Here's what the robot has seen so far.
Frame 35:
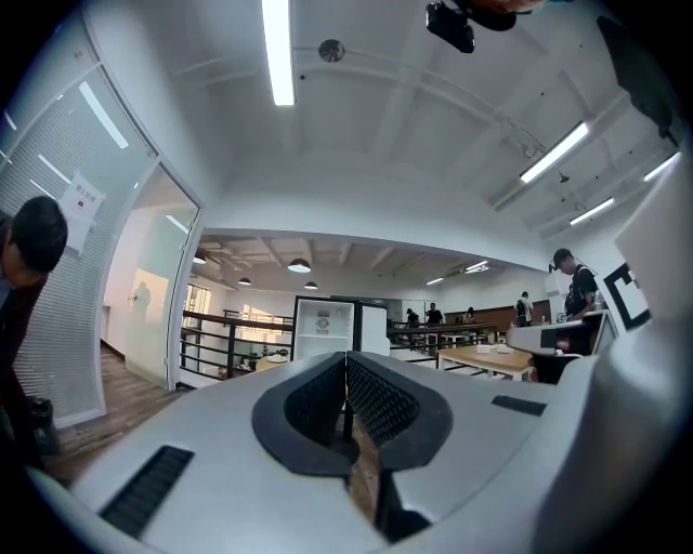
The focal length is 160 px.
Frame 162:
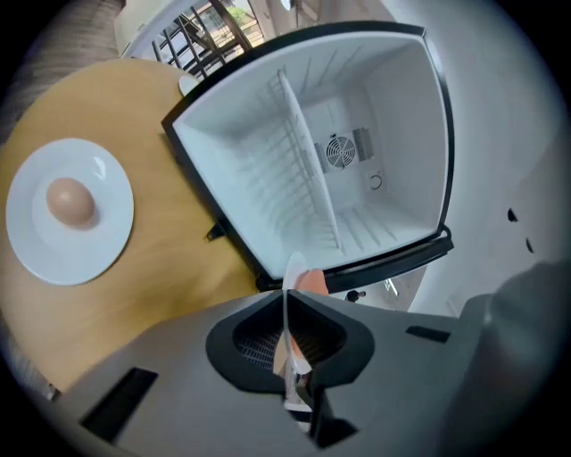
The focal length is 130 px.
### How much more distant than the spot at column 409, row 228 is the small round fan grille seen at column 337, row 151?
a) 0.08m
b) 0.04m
a

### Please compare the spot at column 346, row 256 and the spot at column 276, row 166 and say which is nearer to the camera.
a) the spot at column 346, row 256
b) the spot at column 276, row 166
a

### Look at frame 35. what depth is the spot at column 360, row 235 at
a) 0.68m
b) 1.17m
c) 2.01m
c

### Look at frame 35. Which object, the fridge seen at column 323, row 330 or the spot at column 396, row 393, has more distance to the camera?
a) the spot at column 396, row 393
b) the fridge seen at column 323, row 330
b

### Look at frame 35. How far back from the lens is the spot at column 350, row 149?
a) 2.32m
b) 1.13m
a

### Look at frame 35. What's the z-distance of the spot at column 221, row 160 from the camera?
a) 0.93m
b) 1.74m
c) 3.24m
b

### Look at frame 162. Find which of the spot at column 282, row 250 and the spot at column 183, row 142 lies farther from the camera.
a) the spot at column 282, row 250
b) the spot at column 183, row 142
a

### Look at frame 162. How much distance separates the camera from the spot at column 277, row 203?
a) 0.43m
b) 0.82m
a

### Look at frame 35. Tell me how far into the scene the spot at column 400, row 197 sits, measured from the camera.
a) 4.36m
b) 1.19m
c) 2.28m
c

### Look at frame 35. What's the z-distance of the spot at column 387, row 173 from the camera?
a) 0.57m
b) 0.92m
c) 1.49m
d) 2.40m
d

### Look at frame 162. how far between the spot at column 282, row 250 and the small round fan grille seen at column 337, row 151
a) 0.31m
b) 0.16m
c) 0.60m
a

